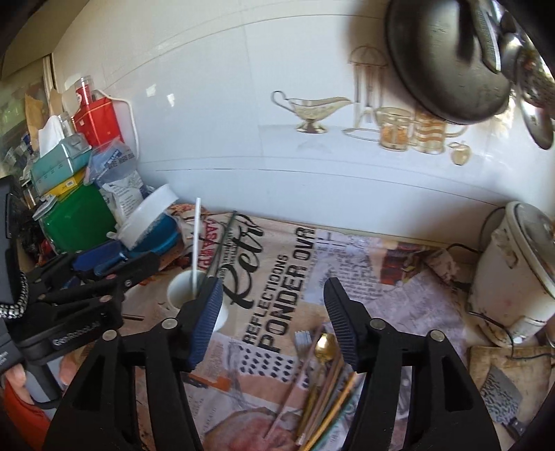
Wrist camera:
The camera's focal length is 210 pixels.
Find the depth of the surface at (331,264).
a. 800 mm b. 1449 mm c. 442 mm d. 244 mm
c

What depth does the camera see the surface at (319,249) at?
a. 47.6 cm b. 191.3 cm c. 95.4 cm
a

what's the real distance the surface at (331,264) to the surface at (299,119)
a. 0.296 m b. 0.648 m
a

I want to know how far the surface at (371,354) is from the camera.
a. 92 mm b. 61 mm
b

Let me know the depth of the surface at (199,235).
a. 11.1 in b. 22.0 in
b

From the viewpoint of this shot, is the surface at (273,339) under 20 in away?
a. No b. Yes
b

